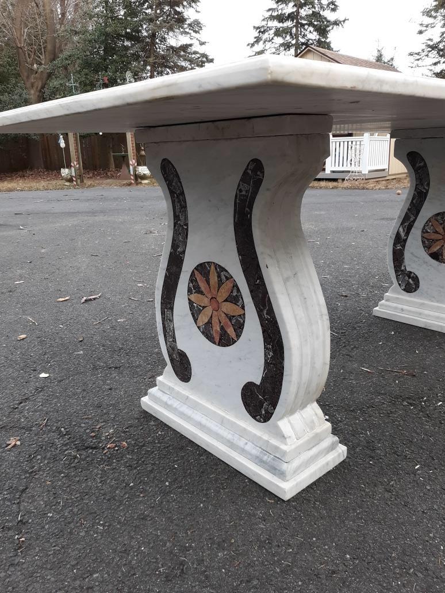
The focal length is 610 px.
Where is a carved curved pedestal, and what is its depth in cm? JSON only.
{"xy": [243, 296], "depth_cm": 111.6}
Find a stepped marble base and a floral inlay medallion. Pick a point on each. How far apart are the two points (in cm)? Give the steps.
Stepped marble base: at (253, 455), depth: about 114.2 cm
Floral inlay medallion: at (216, 303), depth: about 117.7 cm
Offset in the image plane: about 29.0 cm
Depth offset = 117.7 - 114.2 = 3.5 cm
Straight-line distance = sqrt(offset in the image plane^2 + depth offset^2) = sqrt(29.0^2 + 3.5^2) = 29.2 cm
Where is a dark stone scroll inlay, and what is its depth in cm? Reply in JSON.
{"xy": [260, 296], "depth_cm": 108.8}
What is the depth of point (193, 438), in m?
1.240
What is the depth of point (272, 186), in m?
1.021
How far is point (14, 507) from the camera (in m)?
1.086
